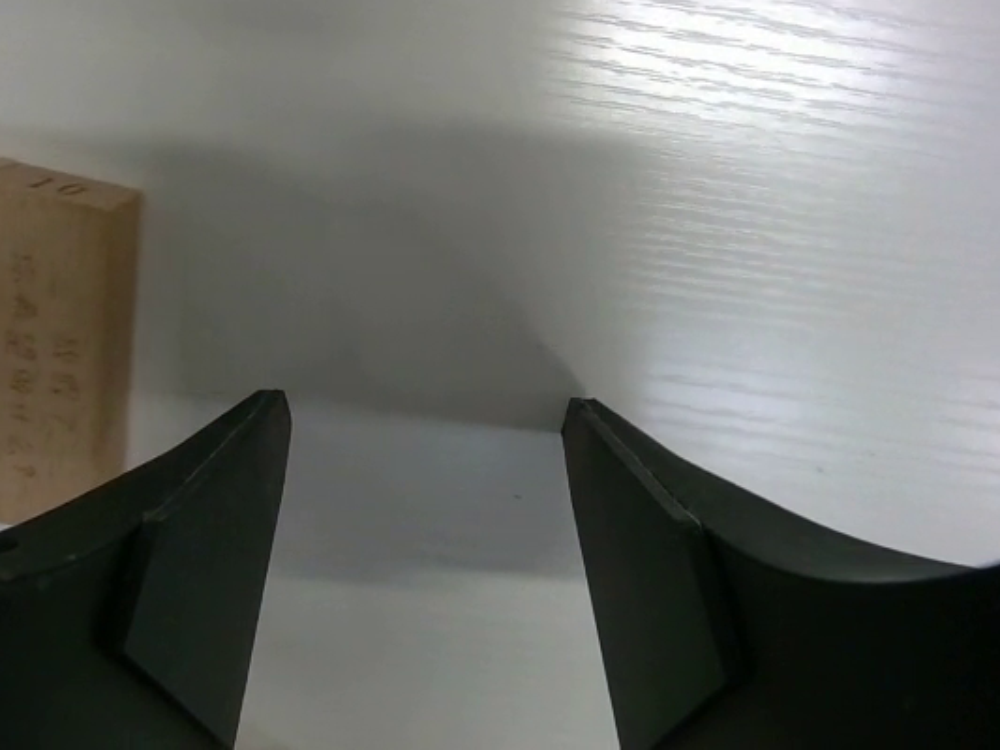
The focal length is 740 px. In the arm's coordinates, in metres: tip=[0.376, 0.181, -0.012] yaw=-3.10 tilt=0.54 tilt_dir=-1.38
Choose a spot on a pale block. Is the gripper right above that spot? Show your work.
Pale block: at (59, 235)
Spot straight below the gripper: (422, 404)
Gap right in the image ~ -0.064 m
Gap up in the image ~ 0.039 m
Image right, in the arm's axes = (cos(yaw), sin(yaw)) = (cos(-3.10), sin(-3.10)) = (-0.999, -0.042)
Image up, in the arm's axes = (-sin(yaw), cos(yaw)) = (0.042, -0.999)
Move = gap right * image right + gap up * image up = -0.064 * (-0.999, -0.042) + 0.039 * (0.042, -0.999) = (0.066, -0.036) m
Goal = tip + move = (0.376, 0.181) + (0.066, -0.036) = (0.442, 0.145) m
Length of the move = sqrt(0.066**2 + (-0.036)**2) = 0.075 m
Lined up (within 0.02 m)? 0.075 >= 0.02, so no
